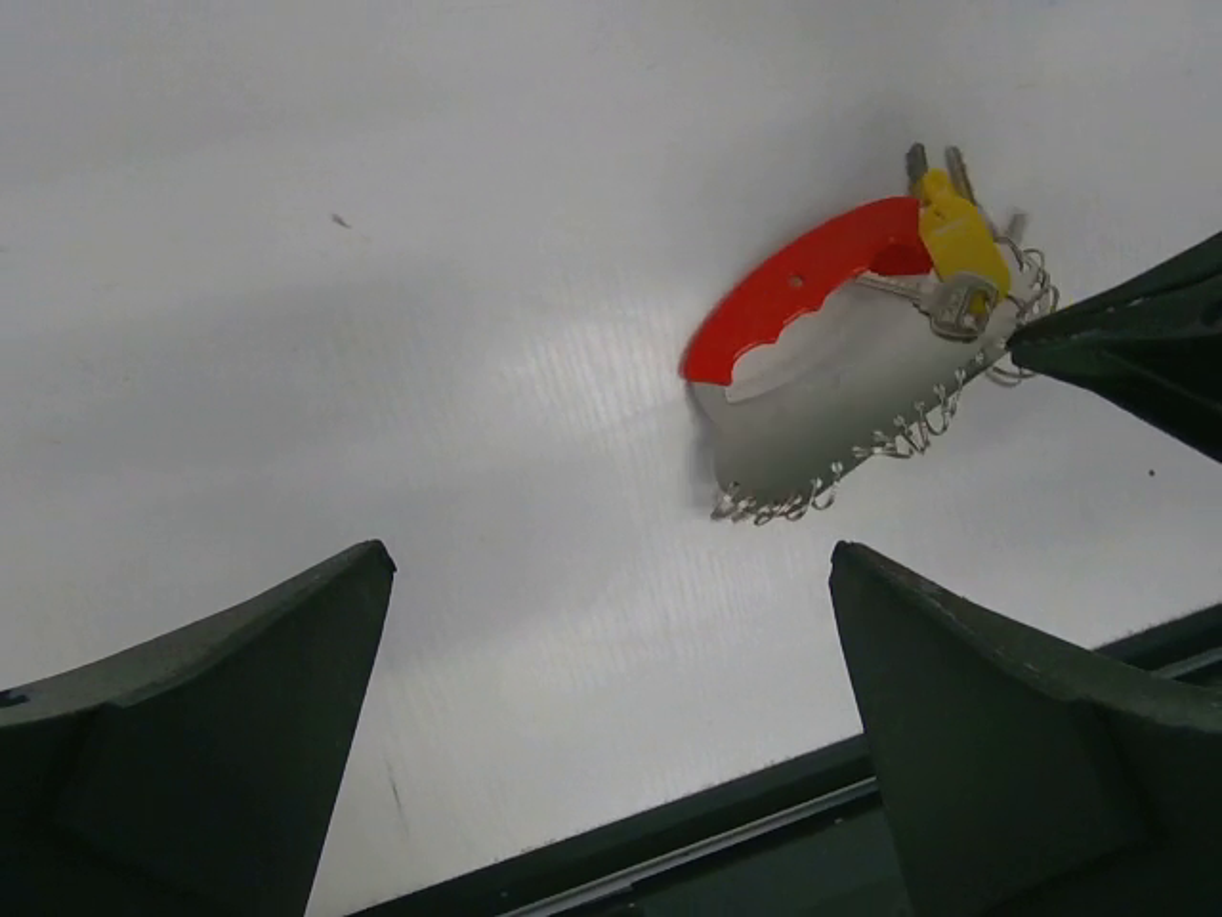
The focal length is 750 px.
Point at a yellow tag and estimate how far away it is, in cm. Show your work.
Position in the image: (951, 228)
Opposite edges: (928, 251), (985, 224)
Span in the image = sqrt((985 - 928)^2 + (251 - 224)^2) = 63 px
True span: about 2.3 cm
Depth = focal length * true span / span in the image = 750 * 2.3 / 63 = 27.4 cm
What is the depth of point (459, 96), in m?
0.277
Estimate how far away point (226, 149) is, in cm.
26.3
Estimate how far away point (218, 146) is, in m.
0.263
